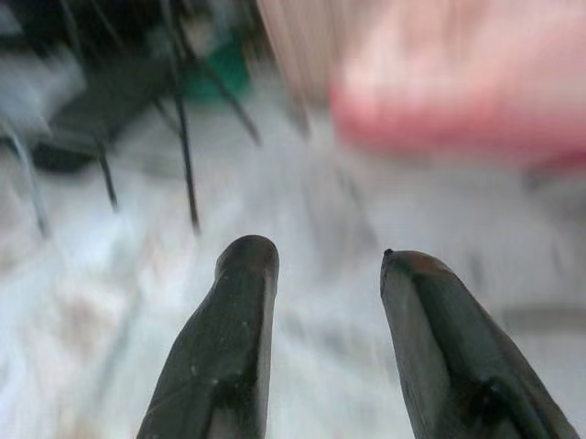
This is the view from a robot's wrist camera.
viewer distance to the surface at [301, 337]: 0.852 meters
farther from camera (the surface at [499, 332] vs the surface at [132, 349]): the surface at [132, 349]
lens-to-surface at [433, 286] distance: 0.074 meters
